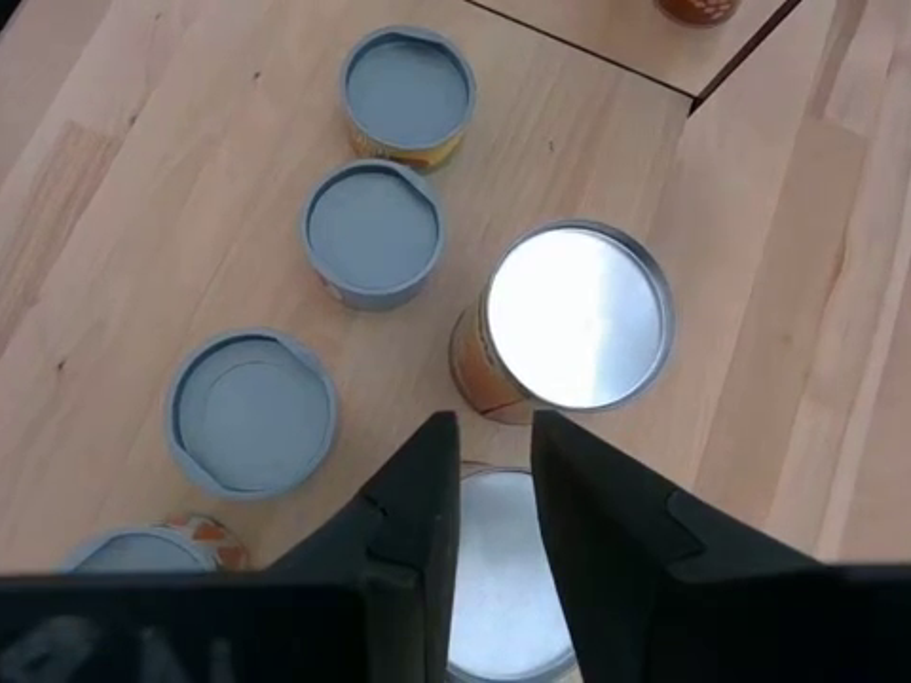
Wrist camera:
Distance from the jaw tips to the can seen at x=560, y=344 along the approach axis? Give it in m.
~0.100 metres.
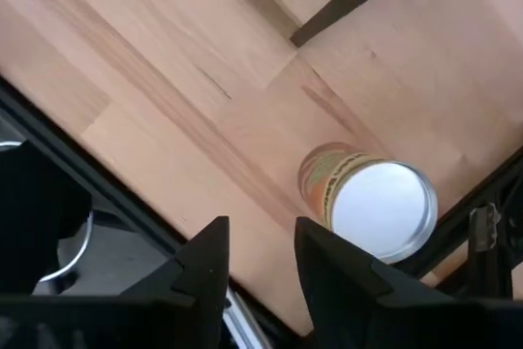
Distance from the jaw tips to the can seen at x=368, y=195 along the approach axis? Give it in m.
~0.076 metres.
